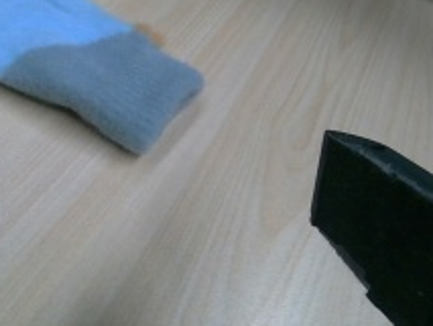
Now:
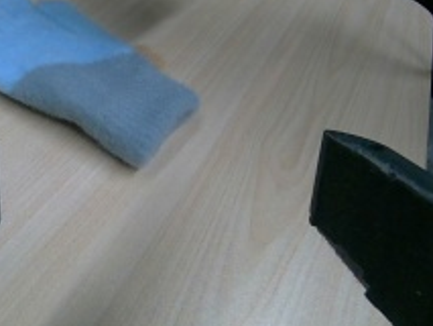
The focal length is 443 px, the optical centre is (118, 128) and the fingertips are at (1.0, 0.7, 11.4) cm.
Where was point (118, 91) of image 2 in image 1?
[116, 73]
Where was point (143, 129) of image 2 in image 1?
[143, 113]
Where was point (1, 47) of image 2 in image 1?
out of view
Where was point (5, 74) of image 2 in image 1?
out of view
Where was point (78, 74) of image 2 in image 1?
[73, 56]
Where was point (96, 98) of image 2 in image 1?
[93, 82]
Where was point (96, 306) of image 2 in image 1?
[97, 304]
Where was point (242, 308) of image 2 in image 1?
[254, 301]
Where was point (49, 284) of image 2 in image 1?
[47, 281]
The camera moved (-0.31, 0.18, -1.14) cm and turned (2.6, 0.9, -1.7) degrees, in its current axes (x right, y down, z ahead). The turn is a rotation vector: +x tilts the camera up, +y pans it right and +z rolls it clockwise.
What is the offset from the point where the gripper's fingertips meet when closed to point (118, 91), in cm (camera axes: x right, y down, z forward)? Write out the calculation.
Match in image 1: (116, 73)
Lens distortion: small
Corrected for the turn = (116, 73) rotated by (-2.6, -0.9, 1.7) degrees = (110, 93)
Disparity in x = 110 - 118 = -8 px, too small to triangulate
Depth ≈ 19.5 cm
Right of the camera = (x - centre x) · depth / focal length = (118 - 118) · 19.5 / 443 = 0.0 cm
Down from the camera = (y - centre y) · depth / focal length = (91 - 128) · 19.5 / 443 = -1.6 cm
Offset = (right, down, depth) - fingertips = (0.0, -1.6, 19.5) - (1.0, 0.7, 11.4) = (-1.0, -2.3, 8.1) cm
Between the fingers? no
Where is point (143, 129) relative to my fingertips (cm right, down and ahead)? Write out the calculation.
Match in image 1: (143, 113)
Lens distortion: small
Corrected for the turn = (143, 113) rotated by (-2.6, -0.9, 1.7) degrees = (136, 134)
Disparity in x = 136 - 143 = -7 px, too small to triangulate
Depth ≈ 18.3 cm
Right of the camera = (x - centre x) · depth / focal length = (143 - 118) · 18.3 / 443 = 1.0 cm
Down from the camera = (y - centre y) · depth / focal length = (129 - 128) · 18.3 / 443 = 0.0 cm
Offset = (right, down, depth) - fingertips = (1.0, 0.0, 18.3) - (1.0, 0.7, 11.4) = (0.0, -0.7, 6.9) cm
Between the fingers? no
